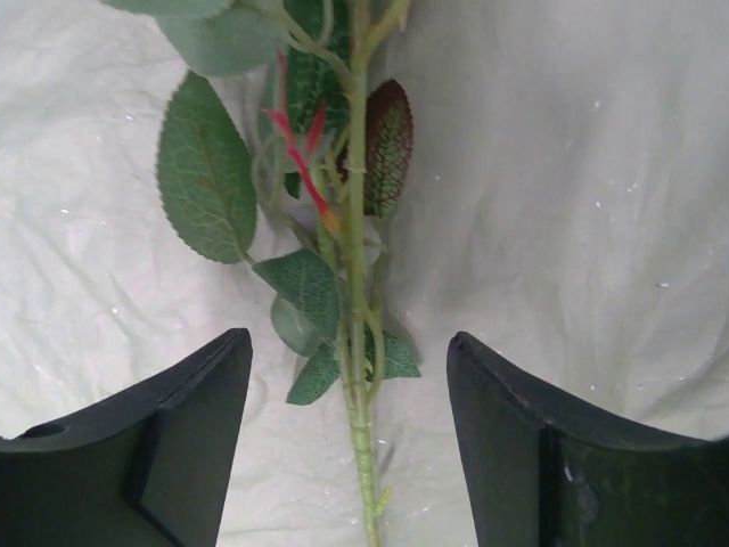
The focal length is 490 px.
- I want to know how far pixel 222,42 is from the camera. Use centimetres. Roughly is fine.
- ~10 cm
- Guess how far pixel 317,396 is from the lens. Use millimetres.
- ~178 mm
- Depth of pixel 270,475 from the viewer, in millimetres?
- ~200 mm
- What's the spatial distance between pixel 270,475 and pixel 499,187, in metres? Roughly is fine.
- ~0.14 m
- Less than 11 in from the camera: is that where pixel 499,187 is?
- yes
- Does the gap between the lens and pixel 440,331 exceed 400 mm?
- no
